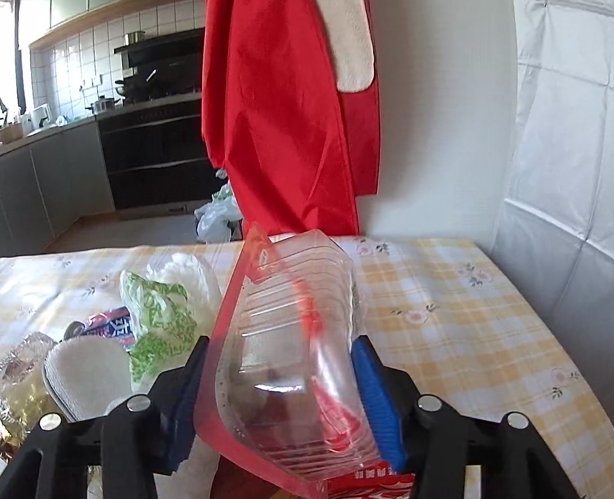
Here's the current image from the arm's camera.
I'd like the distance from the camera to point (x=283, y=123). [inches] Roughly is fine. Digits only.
18
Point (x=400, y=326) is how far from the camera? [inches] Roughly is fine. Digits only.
15
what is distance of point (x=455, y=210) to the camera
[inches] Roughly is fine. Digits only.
22
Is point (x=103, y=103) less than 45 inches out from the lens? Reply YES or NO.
NO
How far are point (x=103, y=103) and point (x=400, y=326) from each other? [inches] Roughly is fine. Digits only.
99
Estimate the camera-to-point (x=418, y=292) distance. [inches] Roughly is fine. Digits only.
17
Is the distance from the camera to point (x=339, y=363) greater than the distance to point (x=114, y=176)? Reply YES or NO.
NO
